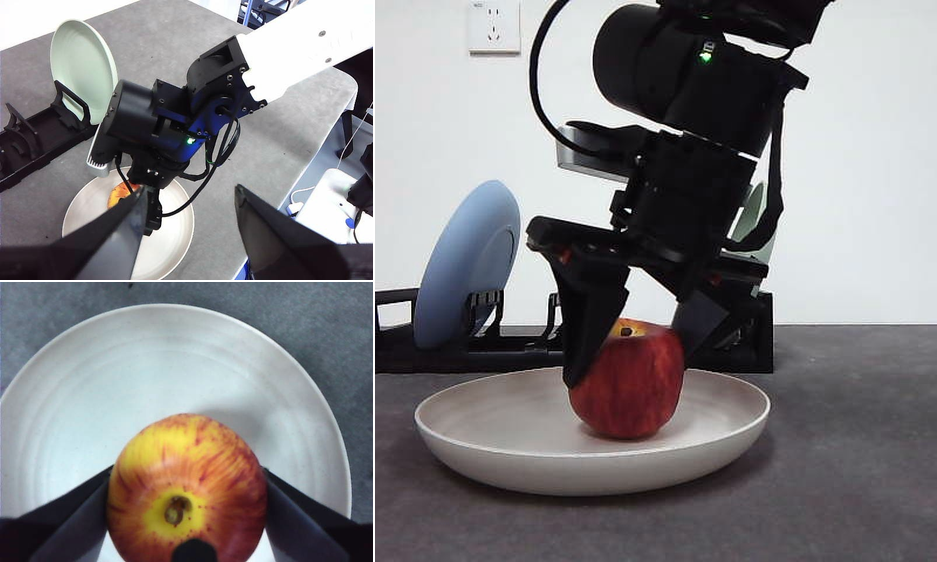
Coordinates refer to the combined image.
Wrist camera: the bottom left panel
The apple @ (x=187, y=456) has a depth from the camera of 0.10 m.
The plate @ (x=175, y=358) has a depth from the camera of 0.16 m.
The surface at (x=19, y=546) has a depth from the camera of 0.06 m.
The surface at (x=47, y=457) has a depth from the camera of 0.16 m.
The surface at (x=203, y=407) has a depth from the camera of 0.16 m.
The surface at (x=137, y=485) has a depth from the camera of 0.10 m.
